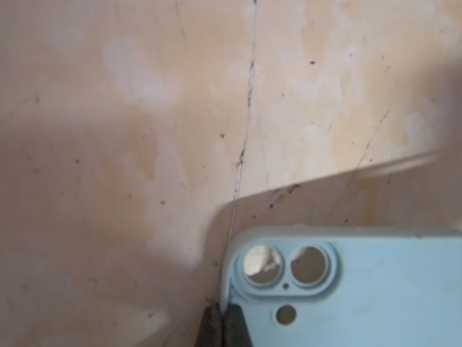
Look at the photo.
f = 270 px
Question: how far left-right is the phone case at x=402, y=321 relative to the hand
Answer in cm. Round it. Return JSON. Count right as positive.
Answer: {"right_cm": 7}

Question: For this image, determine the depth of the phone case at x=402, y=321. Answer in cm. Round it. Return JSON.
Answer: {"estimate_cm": 10}

